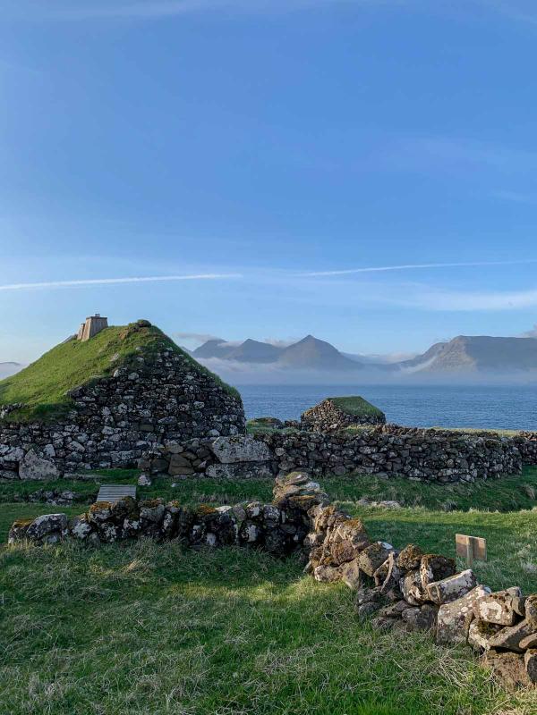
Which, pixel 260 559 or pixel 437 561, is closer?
pixel 437 561

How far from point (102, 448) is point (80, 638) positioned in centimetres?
1447

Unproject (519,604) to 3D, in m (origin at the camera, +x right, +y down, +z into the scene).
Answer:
(2.63, 2.59, 5.32)

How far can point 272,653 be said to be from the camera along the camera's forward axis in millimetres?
5641

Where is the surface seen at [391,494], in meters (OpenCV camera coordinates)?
(4.57, 5.10, 18.89)

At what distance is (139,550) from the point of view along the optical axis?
9586mm

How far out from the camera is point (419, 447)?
70.1 ft

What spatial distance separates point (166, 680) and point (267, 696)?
42.8 inches

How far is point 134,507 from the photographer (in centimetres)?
1066

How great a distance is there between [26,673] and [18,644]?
959 millimetres

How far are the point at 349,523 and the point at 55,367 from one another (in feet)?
69.1

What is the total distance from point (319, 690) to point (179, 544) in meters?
5.47

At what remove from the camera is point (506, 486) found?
22.0 m

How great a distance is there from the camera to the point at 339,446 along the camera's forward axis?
20703mm

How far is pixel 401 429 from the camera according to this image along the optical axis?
30828mm

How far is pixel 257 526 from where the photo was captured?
412 inches

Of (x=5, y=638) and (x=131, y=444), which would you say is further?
(x=131, y=444)

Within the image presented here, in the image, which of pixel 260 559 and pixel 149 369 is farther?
pixel 149 369

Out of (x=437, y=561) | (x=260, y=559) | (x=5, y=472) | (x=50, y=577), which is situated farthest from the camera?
(x=5, y=472)

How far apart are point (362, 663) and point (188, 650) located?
6.54 ft

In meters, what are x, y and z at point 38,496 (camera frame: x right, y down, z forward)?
(-7.77, 4.71, 17.22)

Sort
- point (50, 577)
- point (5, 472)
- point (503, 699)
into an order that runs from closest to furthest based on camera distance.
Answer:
point (503, 699) < point (50, 577) < point (5, 472)

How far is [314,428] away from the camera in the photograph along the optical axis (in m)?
33.6
